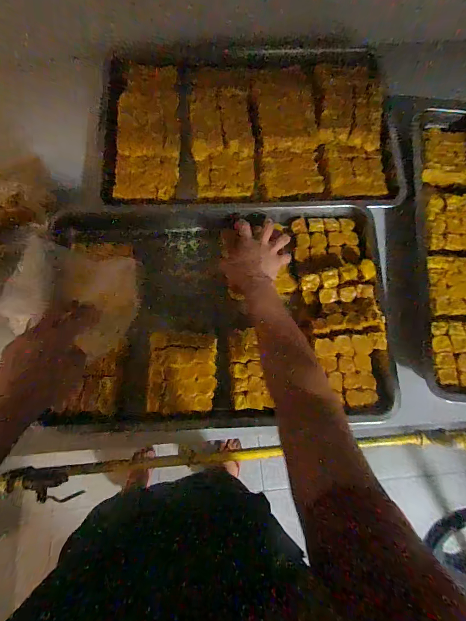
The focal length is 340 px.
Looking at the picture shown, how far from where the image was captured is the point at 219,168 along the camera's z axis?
0.661m

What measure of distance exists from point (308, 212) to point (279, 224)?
0.195 feet

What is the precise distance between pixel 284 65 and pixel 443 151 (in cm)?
37.4

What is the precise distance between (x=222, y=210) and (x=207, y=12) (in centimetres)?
43.9

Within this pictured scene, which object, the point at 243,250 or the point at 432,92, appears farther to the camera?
the point at 432,92

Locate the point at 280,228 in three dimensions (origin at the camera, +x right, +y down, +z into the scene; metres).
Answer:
(0.091, -0.156, 0.637)

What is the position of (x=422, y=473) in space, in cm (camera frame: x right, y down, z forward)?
(75.0, 64.8, 133.3)

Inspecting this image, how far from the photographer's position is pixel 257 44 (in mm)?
730

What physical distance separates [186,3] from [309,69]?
0.942ft

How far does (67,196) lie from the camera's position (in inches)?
26.09

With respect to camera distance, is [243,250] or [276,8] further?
[276,8]

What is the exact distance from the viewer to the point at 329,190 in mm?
661

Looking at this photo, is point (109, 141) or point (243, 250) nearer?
point (243, 250)

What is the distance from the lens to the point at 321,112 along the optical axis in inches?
26.41

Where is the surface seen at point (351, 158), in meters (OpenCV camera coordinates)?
(0.237, -0.302, 0.669)

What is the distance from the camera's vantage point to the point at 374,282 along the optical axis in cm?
58.4

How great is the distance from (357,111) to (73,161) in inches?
24.75

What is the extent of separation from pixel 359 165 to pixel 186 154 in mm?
345

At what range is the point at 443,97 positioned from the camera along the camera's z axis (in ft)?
2.278

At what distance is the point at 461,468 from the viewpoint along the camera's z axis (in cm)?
124.7

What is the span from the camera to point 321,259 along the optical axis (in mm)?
611
